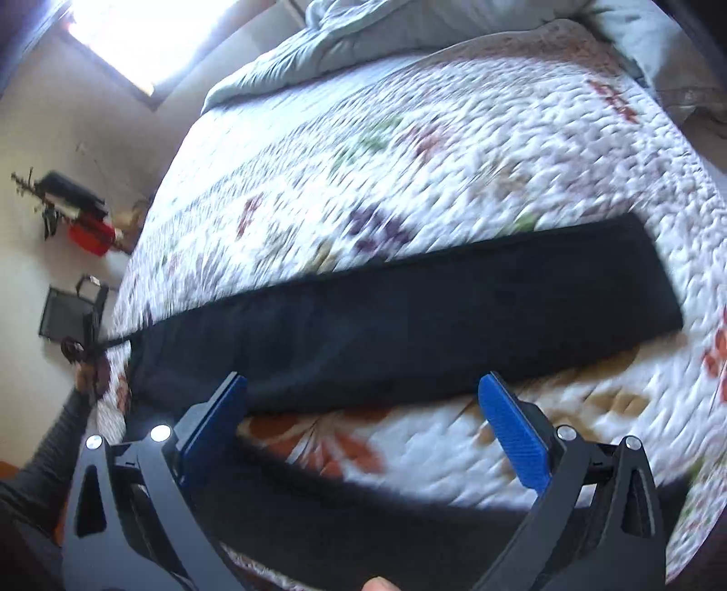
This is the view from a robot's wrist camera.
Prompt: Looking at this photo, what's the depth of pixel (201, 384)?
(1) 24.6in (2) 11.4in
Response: (2)

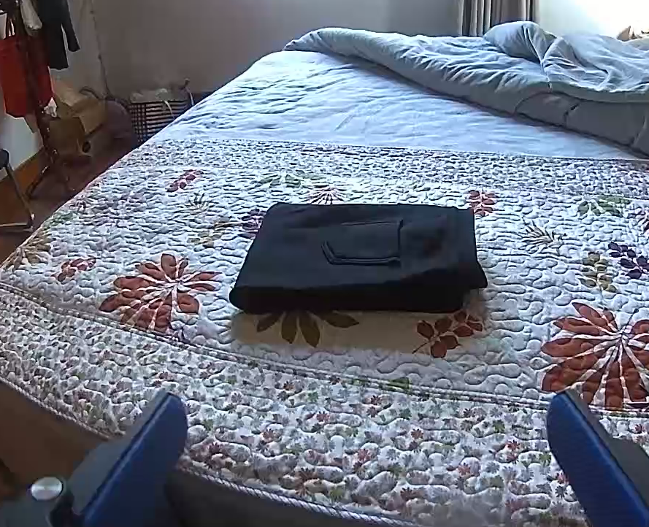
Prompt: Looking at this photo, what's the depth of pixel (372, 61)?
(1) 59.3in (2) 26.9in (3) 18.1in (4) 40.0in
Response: (1)

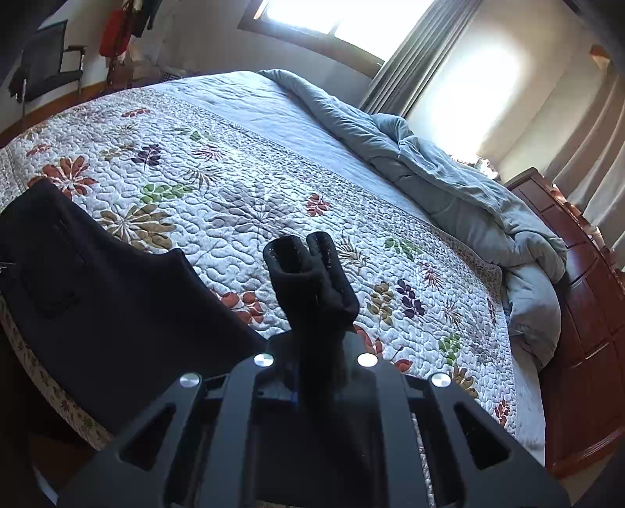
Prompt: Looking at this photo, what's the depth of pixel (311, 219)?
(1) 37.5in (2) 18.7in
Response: (2)

